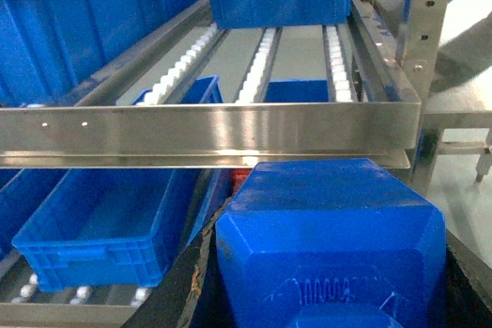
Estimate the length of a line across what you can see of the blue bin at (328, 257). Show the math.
True size ~ 4.5 cm
Opposite edges: (218, 257), (445, 257)
Size in the image = 445 - 218 = 227 px
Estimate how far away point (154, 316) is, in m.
0.06
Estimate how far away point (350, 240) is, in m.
0.07
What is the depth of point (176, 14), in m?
1.03
